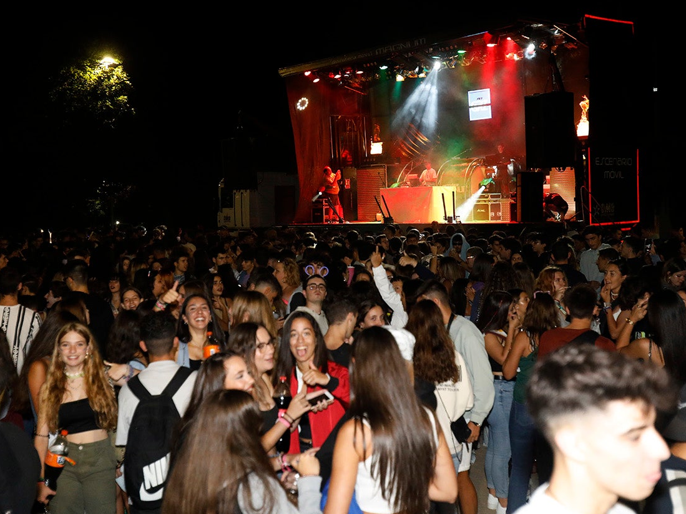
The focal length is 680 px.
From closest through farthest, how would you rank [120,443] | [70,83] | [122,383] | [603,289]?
[120,443] < [122,383] < [603,289] < [70,83]

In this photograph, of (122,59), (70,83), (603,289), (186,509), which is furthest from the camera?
(122,59)

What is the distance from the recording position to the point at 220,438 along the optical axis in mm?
2320

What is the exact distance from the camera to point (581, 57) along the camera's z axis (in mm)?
19158

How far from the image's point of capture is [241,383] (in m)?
3.09

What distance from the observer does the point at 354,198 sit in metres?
24.8

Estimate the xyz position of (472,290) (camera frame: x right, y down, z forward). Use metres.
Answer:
(1.26, 0.33, 6.65)

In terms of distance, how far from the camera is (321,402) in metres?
3.13

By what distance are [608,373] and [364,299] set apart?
3.99 m

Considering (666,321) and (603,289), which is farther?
(603,289)

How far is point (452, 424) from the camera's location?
414 cm

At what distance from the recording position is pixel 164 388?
3.41 meters

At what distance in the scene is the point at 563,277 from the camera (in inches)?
246

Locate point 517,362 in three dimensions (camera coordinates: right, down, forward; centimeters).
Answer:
(117, 71, 457)

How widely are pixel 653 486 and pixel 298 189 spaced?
85.2ft

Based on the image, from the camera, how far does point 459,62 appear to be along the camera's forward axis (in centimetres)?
2124

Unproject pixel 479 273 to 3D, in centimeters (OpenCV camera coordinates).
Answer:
(139, 17, 690)

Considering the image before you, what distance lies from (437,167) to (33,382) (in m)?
20.2

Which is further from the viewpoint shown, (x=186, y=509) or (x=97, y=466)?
(x=97, y=466)

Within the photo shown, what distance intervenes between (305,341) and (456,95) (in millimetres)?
19780

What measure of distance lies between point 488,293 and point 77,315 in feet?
10.8

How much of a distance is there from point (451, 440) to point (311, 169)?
68.7 feet

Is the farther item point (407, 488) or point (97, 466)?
point (97, 466)
